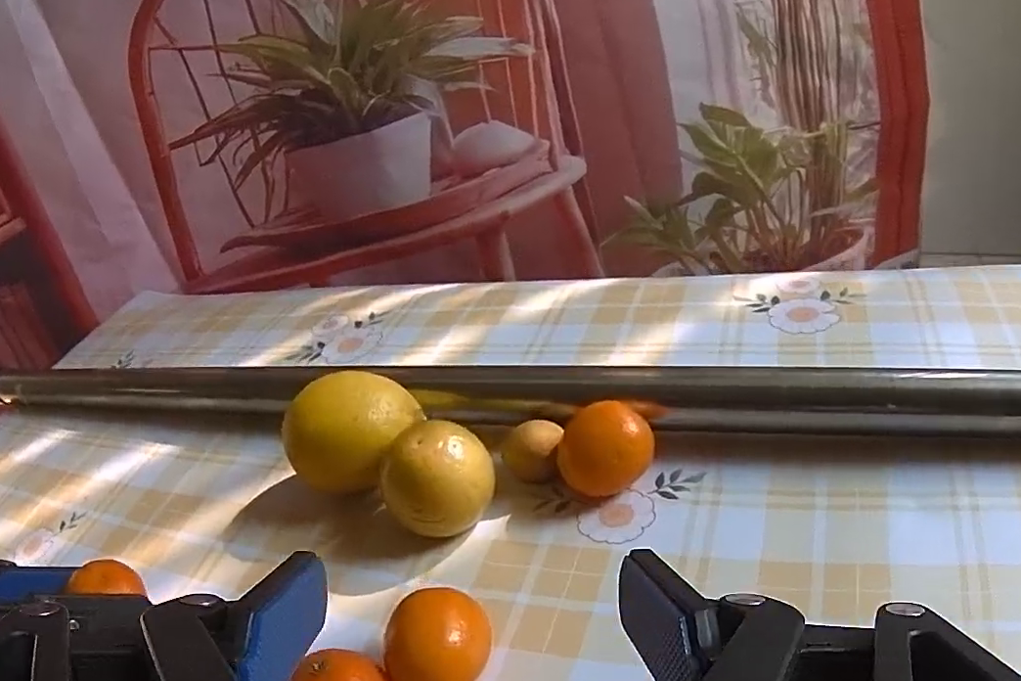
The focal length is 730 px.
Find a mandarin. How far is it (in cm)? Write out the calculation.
Position in the image: (610, 443)
Opposite edges: (566, 486), (639, 413)
Size in the image = √((639 − 566)² + (486 − 413)²) = 103 px
Real size ≈ 4.0 cm
Distance = focal length × real size / size in the image = 730 × 4.0 / 103 = 28.3 cm
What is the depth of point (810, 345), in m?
0.33
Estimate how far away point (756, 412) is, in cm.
27.6
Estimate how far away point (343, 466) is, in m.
0.30
